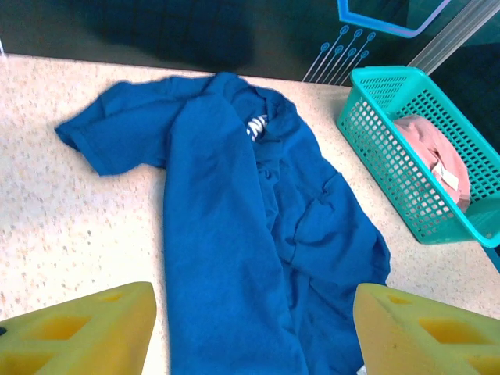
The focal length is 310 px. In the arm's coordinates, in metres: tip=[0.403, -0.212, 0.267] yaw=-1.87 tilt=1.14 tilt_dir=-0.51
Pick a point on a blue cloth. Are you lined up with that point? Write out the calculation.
Blue cloth: at (273, 244)
Spot straight below the gripper: (144, 365)
Offset right in the picture ≈ 0.116 m
Offset up in the picture ≈ 0.128 m
Picture right, in the arm's axes = (cos(yaw), sin(yaw)) = (cos(-1.87), sin(-1.87)) = (-0.295, -0.956)
Picture up, in the arm's axes = (-sin(yaw), cos(yaw)) = (0.956, -0.295)
Move = offset right × picture right + offset up × picture up = 0.116 × (-0.295, -0.956) + 0.128 × (0.956, -0.295) = (0.088, -0.149) m
New position = tip + move = (0.403, -0.212) + (0.088, -0.149) = (0.491, -0.361) m
Length of the move = √(0.088² + (-0.149)²) = 0.173 m
Lined up (within 0.02 m)? 0.173 ≥ 0.02, so no
